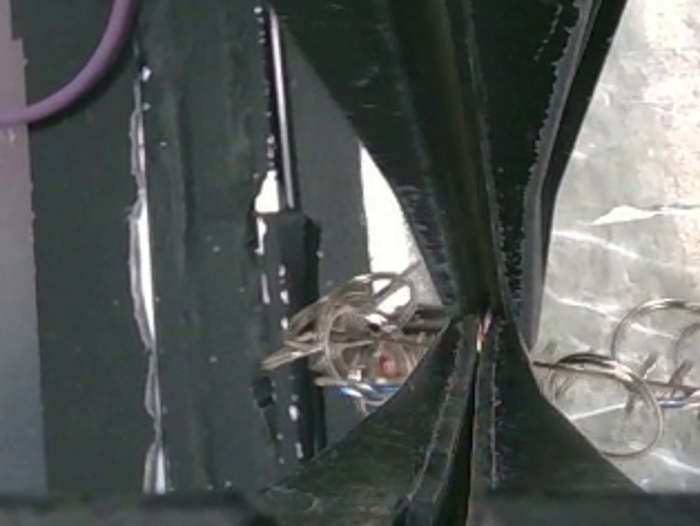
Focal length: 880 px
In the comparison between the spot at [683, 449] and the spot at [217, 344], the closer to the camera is the spot at [683, 449].
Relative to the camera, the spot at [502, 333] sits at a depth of 13cm.
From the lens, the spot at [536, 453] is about 9cm away.
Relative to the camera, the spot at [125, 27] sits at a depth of 43cm.
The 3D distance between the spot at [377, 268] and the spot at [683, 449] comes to 15cm.
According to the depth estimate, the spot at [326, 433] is 40cm from the camera.
